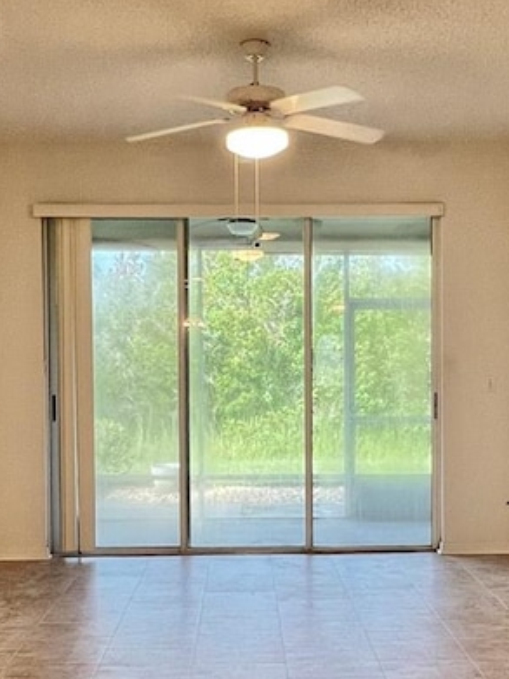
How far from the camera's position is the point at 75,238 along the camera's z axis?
226 inches

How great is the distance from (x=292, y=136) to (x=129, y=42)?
6.22 ft

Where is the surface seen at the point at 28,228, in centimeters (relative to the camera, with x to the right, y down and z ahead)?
(-157, -76, 565)

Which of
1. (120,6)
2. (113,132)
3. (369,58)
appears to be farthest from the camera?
(113,132)

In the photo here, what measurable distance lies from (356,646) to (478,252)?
3.10m

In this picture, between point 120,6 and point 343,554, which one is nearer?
point 120,6

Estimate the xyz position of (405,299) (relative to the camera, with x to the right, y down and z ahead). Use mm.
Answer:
(1103, -281, 5872)

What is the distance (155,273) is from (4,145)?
1350 mm

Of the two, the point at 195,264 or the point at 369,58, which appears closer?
the point at 369,58

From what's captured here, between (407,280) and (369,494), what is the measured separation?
1.59 m

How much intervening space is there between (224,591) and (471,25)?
3.30m

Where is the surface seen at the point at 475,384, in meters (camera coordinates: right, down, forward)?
(1.57, 0.33, 5.69)

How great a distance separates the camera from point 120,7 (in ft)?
11.5

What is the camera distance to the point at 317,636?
12.6ft

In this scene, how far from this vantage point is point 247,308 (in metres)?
5.82

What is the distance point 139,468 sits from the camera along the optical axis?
18.8 feet

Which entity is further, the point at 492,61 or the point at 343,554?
the point at 343,554

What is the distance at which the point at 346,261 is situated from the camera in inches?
231

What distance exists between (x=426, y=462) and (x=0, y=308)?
323cm

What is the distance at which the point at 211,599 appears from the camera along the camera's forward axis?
4.52m

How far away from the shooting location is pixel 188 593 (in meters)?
4.68

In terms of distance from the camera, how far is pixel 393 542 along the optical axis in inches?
227

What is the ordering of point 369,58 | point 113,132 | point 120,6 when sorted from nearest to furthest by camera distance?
1. point 120,6
2. point 369,58
3. point 113,132
